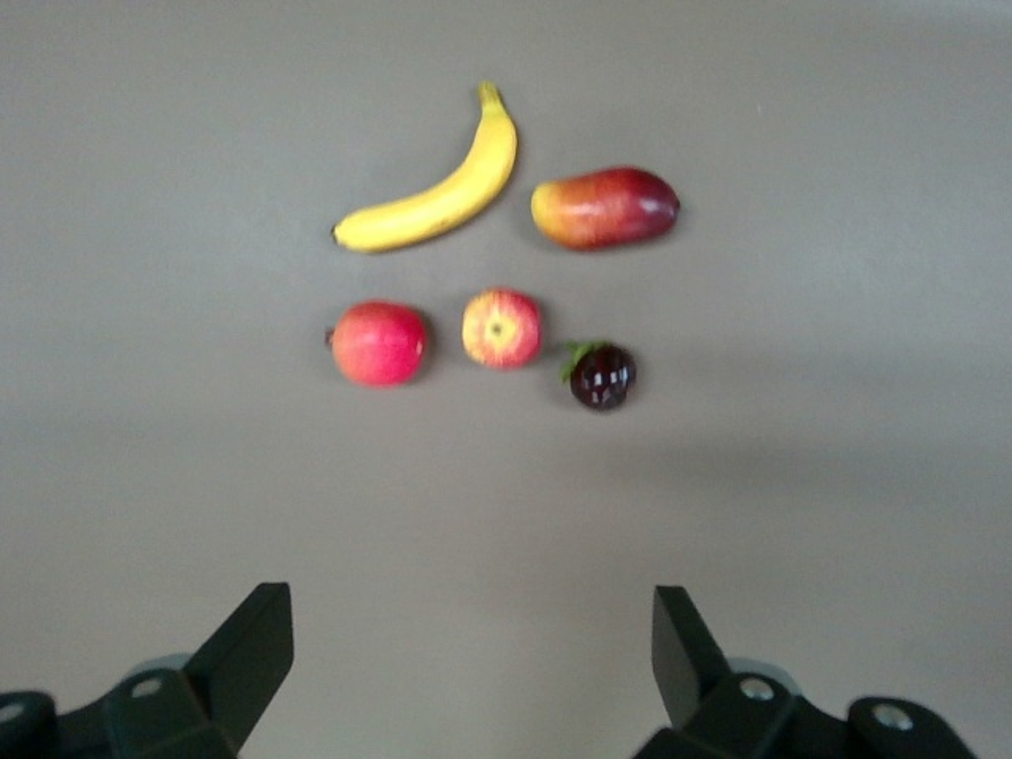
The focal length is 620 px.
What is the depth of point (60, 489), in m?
0.625
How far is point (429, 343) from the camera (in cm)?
57.7
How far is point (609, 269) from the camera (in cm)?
55.6
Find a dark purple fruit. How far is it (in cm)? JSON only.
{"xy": [598, 372], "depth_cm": 51.9}
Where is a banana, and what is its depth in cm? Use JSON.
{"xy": [402, 222], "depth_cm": 52.5}
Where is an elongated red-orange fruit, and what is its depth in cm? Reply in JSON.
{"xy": [620, 204], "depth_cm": 49.2}
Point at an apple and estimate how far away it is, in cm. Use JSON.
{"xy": [500, 332], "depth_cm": 50.6}
